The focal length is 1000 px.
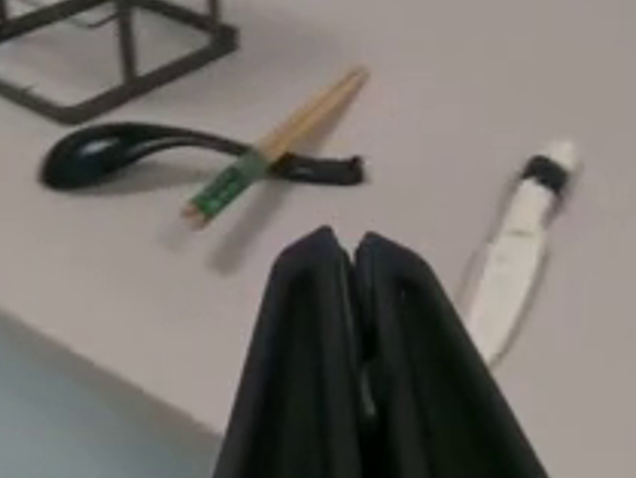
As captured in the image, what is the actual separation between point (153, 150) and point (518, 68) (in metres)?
0.29

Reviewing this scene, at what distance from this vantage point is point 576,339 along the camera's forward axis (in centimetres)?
44.1

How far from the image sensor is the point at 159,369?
1.310ft

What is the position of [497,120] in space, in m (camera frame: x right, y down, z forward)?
(0.108, -0.071, 0.610)

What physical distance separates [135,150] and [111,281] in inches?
3.37

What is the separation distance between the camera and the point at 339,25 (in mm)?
711

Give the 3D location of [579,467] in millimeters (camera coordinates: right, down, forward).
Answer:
(99, 88, 377)

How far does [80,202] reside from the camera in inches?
19.51

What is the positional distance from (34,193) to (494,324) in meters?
0.24

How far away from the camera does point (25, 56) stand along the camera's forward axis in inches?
24.25

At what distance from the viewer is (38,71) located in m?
0.60

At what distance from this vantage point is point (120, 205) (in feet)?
1.63

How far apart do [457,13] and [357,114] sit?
19.0cm

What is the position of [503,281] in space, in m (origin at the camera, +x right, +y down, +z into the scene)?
(0.083, 0.020, 0.453)

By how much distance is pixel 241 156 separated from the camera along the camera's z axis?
19.39 inches

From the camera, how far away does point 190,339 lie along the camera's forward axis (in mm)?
418
